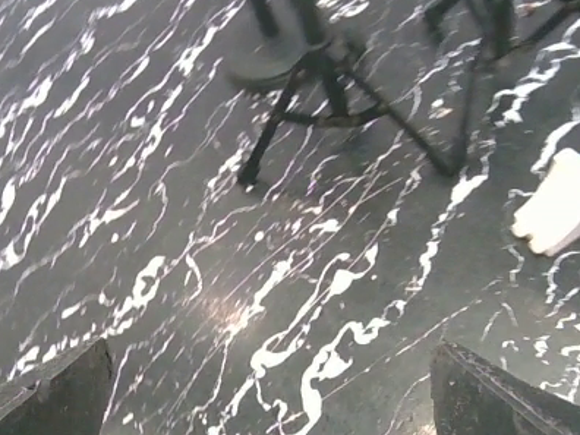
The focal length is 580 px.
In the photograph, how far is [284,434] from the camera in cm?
35.4

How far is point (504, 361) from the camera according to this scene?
0.339 meters

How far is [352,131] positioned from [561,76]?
0.158 m

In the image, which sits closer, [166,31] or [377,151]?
[377,151]

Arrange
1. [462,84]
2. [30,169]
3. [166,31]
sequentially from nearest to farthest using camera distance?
[462,84]
[30,169]
[166,31]

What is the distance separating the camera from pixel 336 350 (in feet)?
1.229

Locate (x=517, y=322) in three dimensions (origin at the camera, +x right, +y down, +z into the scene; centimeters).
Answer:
(13.9, 6.4, 34.8)

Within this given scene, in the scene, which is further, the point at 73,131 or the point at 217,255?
the point at 73,131

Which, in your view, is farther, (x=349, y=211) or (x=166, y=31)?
(x=166, y=31)

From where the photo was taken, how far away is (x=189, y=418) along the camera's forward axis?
38.0cm

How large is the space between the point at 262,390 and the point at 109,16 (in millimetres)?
505

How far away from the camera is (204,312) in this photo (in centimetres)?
42.3

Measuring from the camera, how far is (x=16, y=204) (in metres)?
0.559

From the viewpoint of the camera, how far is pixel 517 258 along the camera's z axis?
371 mm

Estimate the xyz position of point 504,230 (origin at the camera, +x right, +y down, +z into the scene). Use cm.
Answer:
(14.2, 0.9, 38.5)

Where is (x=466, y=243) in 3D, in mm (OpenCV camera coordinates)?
(118, 18, 388)

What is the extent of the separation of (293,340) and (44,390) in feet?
0.962

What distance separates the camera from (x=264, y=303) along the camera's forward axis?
1.351ft

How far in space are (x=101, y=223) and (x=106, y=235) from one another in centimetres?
1.6

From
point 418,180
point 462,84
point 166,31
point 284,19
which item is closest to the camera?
point 418,180

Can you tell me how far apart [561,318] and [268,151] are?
0.854 ft

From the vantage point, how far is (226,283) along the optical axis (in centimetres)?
43.2

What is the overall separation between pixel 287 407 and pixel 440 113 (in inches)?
9.90
